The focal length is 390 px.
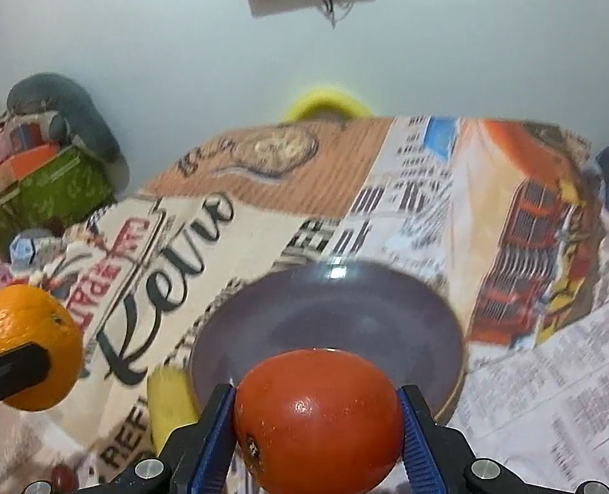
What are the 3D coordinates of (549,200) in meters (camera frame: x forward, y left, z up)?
(0.377, -0.275, 0.062)

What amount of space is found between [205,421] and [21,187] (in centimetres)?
150.5

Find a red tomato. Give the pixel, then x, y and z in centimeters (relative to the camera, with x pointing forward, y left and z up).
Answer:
(319, 429), at (8.5, -0.4, -4.3)

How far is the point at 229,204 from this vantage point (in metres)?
0.47

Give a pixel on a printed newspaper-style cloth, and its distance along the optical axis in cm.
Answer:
(608, 388), 19.1 cm

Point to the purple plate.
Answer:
[357,319]

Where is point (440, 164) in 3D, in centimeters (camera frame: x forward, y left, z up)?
(46.5, -17.0, 10.9)

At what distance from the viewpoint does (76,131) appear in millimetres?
1354

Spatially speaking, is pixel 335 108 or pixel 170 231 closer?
pixel 170 231

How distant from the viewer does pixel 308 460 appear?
83 mm

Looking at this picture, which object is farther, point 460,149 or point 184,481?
point 460,149

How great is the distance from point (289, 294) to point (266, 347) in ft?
0.18

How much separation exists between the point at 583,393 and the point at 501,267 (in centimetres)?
14.0

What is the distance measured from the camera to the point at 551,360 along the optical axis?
224mm

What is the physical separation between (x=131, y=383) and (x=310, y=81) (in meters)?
1.20

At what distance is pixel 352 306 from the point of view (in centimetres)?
30.6

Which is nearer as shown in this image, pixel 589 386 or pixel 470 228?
pixel 589 386

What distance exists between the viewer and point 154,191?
0.55 m

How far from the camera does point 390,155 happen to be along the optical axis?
0.53m

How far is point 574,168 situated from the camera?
0.42 m
